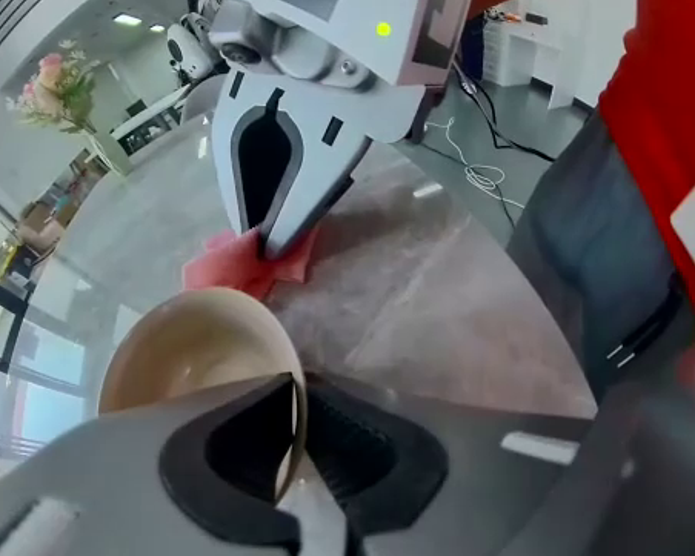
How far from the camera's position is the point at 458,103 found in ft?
5.60

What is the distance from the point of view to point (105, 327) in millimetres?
165

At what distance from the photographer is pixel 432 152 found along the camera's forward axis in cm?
140.6

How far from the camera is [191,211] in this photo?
0.23 meters

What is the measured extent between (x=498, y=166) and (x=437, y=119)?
2.233 ft

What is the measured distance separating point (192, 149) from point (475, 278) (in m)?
0.48

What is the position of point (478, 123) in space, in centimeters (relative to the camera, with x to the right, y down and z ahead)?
(106.7, -114.4, 152.4)

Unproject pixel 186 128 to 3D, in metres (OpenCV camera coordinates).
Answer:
(-0.397, -0.390, 0.432)

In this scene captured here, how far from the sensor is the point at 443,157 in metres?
1.37

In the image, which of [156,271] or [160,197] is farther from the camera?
[160,197]

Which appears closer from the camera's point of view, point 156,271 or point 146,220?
point 156,271

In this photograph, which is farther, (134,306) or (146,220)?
(146,220)

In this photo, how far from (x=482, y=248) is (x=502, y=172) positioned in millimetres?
1483

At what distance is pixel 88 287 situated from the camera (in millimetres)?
195

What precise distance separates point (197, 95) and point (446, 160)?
1.40 m

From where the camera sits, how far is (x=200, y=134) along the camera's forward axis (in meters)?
0.37

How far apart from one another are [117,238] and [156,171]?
0.18 meters

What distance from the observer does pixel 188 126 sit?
434mm

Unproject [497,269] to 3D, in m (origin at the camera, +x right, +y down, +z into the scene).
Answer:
(0.109, -0.005, 0.162)

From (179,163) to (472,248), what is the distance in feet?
1.50

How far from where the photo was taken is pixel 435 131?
152.0 cm
